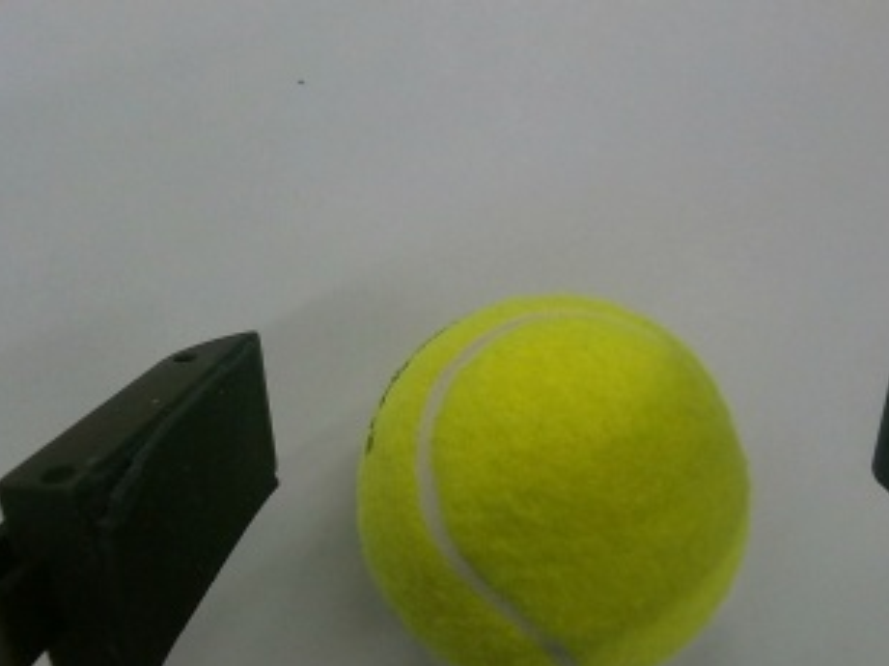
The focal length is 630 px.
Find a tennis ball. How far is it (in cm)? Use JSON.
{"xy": [554, 485], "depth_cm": 8.0}
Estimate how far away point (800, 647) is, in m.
0.150
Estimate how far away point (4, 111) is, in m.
0.143
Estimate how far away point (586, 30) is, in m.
0.197
